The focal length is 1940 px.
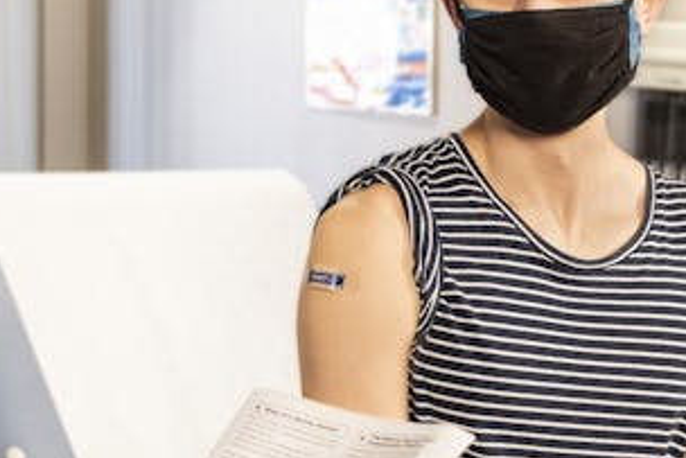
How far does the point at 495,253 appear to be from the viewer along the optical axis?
5.34 feet

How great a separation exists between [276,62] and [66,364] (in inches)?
60.0

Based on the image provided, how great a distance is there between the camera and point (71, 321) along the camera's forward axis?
2151mm

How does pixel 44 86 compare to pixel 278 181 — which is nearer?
pixel 278 181

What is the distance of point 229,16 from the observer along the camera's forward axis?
366 centimetres

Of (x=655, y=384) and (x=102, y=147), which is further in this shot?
(x=102, y=147)

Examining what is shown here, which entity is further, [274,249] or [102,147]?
[102,147]

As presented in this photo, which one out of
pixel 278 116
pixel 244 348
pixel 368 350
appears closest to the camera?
pixel 368 350

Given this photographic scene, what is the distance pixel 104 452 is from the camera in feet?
6.88

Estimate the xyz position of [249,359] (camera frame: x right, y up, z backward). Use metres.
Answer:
(-0.11, -0.16, -2.30)

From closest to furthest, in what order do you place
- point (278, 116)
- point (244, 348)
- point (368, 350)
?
point (368, 350) → point (244, 348) → point (278, 116)

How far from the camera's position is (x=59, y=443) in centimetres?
206

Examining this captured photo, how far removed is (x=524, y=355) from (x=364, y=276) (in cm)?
15

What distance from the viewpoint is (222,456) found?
3.91 feet

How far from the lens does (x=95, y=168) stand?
3.89 metres

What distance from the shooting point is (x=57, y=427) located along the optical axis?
81.6 inches

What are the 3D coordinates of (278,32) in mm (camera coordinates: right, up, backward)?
(-118, 357, -3560)

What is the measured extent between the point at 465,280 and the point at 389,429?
468mm

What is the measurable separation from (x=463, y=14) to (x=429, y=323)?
28cm

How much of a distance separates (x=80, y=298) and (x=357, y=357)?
2.21ft

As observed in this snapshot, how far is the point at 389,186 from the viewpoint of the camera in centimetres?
163

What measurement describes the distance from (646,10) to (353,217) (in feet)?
1.13

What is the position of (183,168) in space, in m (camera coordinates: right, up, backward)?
(-0.31, 0.12, -3.83)
